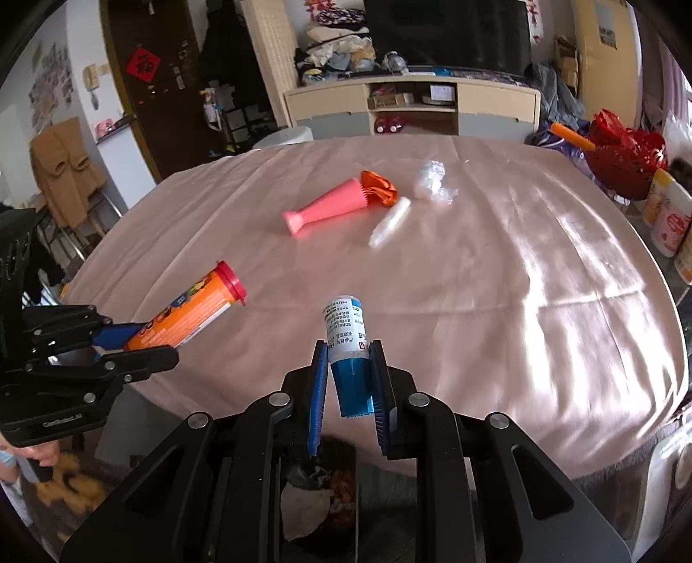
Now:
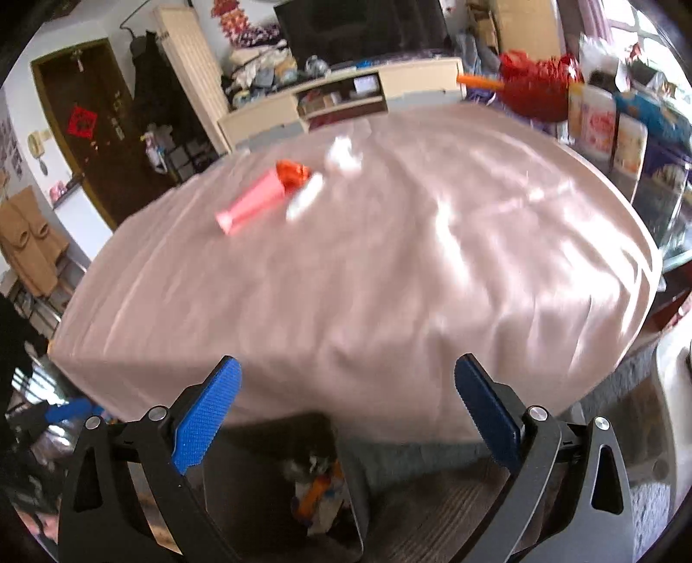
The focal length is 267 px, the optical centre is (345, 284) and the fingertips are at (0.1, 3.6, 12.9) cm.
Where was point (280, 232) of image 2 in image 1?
[360, 259]
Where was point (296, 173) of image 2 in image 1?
[383, 190]
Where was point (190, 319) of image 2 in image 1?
[242, 335]
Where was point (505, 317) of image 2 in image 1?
[564, 420]
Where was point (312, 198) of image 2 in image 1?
[398, 227]
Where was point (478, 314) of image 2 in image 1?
[546, 415]
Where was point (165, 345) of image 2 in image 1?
[208, 357]
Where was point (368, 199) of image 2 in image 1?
[459, 248]
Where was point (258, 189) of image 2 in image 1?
[338, 196]
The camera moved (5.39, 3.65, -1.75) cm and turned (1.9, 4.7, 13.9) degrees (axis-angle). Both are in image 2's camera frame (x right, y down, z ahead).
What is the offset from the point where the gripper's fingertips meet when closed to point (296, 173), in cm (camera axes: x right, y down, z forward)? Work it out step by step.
Match in image 1: (383, 190)
Lens distortion: too large to triangulate
Depth ~ 30.3 cm
Right of the camera ~ -6.0 cm
Down from the camera ~ -13.6 cm
Offset = (right, down, depth) - fingertips = (-6.0, -13.6, 30.3) - (0.1, 3.6, 12.9) = (-6.1, -17.2, 17.4) cm
Between the fingers? no
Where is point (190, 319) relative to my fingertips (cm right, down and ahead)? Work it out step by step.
Match in image 1: (242, 335)
Lens distortion: noticeable, but triangulation still works here
With the camera's turn undone = (242, 335) rotated by (-1.9, -4.7, -13.9) degrees = (232, 373)
Disparity in y = 373 - 319 = 54 px
Pixels from centre = 373 - 284 = 89 px
Depth = (focal length * move down - pixels from centre * move ahead) / disparity = (267 * 3.65 - 89 * (-1.75)) / 54 = (974.55 - (-155.75)) / 54 = 1130.3 / 54 = 20.9 cm
Right of the camera ~ -13.9 cm
Down from the camera ~ 3.1 cm
Offset = (right, down, depth) - fingertips = (-13.9, 3.1, 20.9) - (0.1, 3.6, 12.9) = (-14.0, -0.5, 8.0) cm
Between the fingers? no
